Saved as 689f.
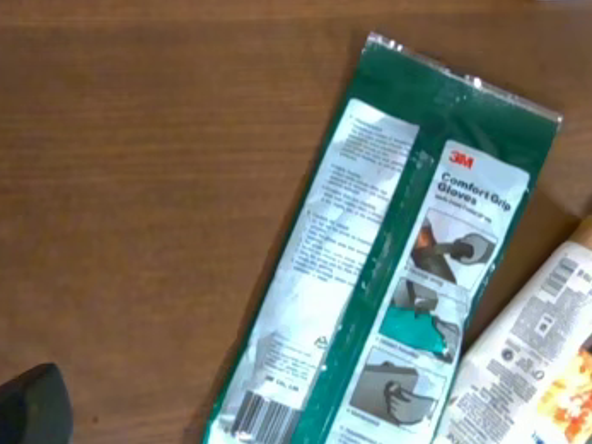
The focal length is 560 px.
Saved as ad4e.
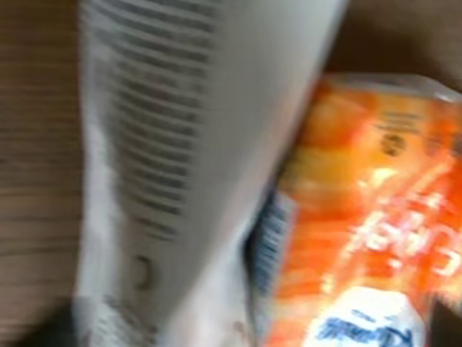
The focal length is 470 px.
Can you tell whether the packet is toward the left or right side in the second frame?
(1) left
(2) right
2
